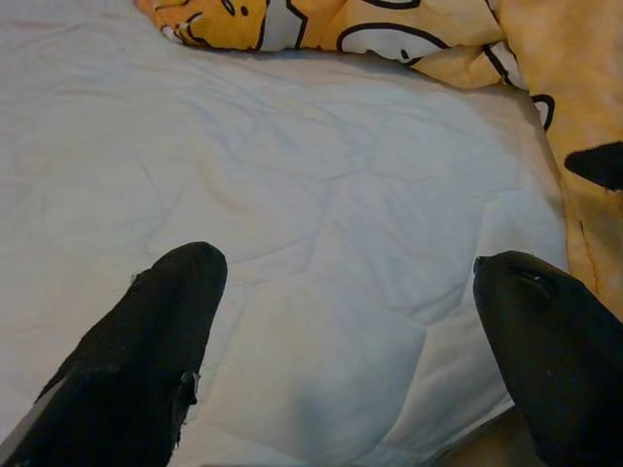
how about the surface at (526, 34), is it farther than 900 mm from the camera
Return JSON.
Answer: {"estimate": false}
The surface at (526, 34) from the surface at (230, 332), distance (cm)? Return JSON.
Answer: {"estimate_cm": 35.8}
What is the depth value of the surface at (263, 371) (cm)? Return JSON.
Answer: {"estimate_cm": 24.7}
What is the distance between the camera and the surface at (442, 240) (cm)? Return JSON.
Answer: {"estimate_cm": 30.2}
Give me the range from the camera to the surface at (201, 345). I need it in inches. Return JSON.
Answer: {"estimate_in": 3.3}
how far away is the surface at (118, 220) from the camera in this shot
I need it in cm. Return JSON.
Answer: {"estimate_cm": 31.8}
